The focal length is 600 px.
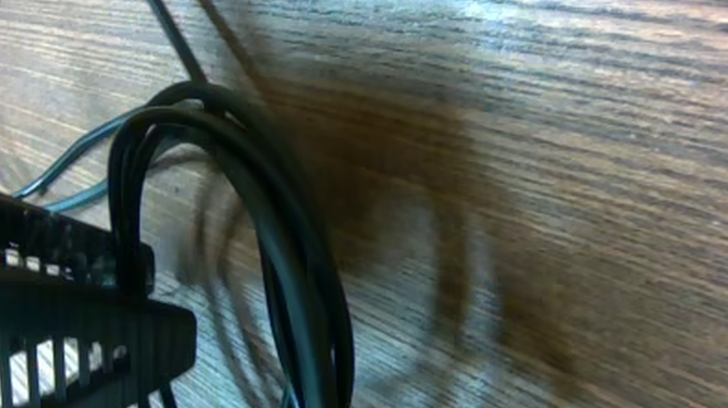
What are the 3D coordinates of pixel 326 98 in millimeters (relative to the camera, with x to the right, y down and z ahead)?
(-8, -23, 133)

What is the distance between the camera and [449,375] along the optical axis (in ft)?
0.39

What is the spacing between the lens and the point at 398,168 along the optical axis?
123mm

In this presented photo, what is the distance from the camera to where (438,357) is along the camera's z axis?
120mm

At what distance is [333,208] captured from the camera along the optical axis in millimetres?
134

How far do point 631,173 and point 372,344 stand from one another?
2.48 inches

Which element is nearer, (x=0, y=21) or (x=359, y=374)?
(x=359, y=374)

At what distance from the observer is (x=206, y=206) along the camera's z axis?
160 mm

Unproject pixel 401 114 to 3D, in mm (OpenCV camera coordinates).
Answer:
(7, -18, 121)

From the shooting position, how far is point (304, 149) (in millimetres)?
138

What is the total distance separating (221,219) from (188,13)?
56 mm

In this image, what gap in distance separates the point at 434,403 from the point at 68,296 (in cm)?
7.5

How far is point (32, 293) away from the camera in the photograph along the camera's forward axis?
0.10 meters

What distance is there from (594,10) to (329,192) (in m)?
0.06

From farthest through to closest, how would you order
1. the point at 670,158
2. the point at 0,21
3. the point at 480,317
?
the point at 0,21, the point at 480,317, the point at 670,158

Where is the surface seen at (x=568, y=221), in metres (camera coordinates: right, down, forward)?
(0.035, 0.003, 0.103)

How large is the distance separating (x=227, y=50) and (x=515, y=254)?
3.49 inches

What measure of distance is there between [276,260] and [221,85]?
68mm

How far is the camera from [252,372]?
0.15 meters

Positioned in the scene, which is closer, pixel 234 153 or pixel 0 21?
pixel 234 153

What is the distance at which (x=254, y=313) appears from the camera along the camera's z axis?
15.2cm

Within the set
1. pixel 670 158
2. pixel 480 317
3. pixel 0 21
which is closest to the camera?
pixel 670 158

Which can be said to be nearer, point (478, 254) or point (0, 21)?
point (478, 254)
